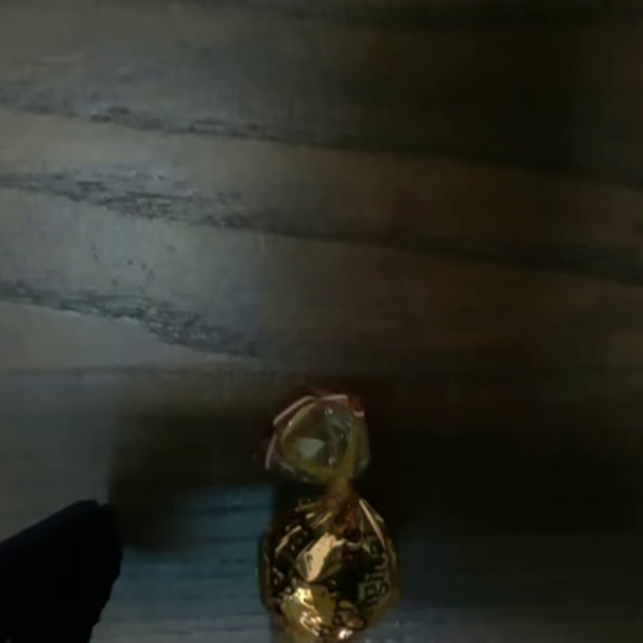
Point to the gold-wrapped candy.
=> column 327, row 558
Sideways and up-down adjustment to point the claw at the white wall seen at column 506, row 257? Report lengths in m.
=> This image doesn't seem to have a white wall in it.
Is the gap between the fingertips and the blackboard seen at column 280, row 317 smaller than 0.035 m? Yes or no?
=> I'd need a view that shows the blackboard, and this one doesn't.
